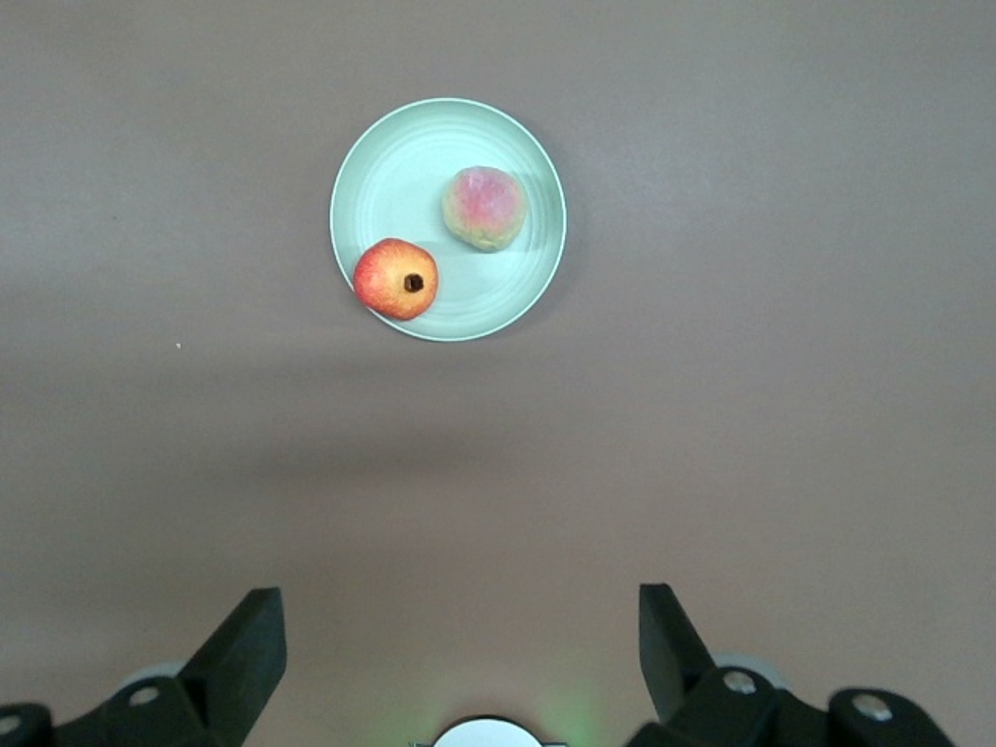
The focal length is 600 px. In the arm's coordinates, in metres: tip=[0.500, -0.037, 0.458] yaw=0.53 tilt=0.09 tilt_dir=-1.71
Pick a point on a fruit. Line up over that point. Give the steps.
Fruit: pixel (396, 276)
Where the gripper would land: (510, 351)
Error right in the picture ≈ -0.097 m
Error up in the picture ≈ 0.079 m
Picture right, in the arm's axes = (cos(yaw), sin(yaw)) = (cos(0.53), sin(0.53)) = (0.863, 0.506)
Picture up, in the arm's axes = (-sin(yaw), cos(yaw)) = (-0.506, 0.863)
Move = error right × picture right + error up × picture up = -0.097 × (0.863, 0.506) + 0.079 × (-0.506, 0.863) = (-0.124, 0.019) m
Target = tip + move = (0.500, -0.037) + (-0.124, 0.019) = (0.376, -0.018) m
Distance to move = √((-0.124)² + 0.019²) = 0.125 m
Lined up to begin with (within 0.02 m)? 0.125 ≥ 0.02, so no
